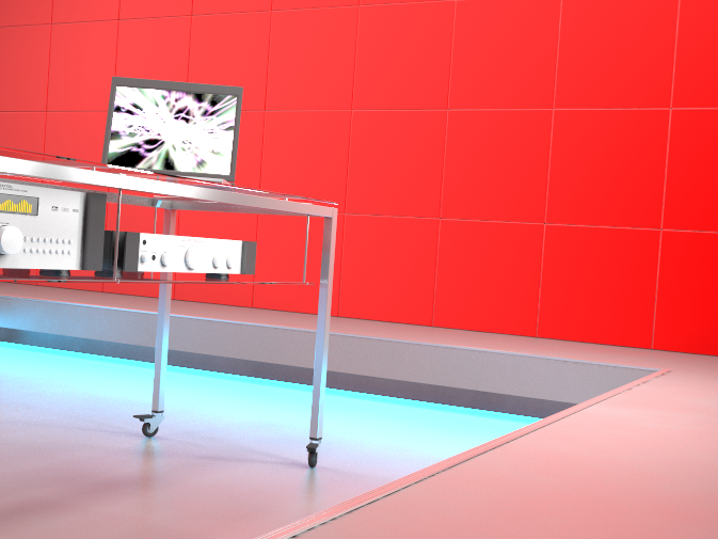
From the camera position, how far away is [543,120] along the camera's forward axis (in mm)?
4121

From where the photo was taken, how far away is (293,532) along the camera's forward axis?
1.03m

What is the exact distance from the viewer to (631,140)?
394cm

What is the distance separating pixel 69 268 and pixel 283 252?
3.03 m

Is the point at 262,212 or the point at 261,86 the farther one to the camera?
the point at 261,86

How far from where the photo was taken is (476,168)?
168 inches

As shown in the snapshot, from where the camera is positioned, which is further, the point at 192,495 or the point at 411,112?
the point at 411,112

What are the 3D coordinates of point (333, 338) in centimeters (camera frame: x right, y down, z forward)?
(-10, 27, 368)

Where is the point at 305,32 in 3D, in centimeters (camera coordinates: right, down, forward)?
(-26, -117, 471)

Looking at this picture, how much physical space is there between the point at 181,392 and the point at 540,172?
1.79 m

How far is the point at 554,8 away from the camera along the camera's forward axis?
411 centimetres

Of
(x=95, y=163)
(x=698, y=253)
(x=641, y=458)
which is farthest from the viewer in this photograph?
(x=698, y=253)

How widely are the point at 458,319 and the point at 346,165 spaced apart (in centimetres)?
94

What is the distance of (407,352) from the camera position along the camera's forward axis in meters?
3.53

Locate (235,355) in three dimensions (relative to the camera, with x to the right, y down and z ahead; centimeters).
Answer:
(-51, 35, 390)

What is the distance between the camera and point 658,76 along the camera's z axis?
389cm

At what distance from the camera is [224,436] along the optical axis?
2791 millimetres

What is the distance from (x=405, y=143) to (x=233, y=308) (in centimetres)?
117

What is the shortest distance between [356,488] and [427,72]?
2.59 meters

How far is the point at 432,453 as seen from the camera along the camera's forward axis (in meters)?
2.73

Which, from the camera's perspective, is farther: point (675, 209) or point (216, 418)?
point (675, 209)

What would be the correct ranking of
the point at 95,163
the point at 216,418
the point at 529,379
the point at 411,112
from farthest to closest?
the point at 411,112 → the point at 529,379 → the point at 216,418 → the point at 95,163

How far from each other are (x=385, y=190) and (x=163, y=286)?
1947 mm
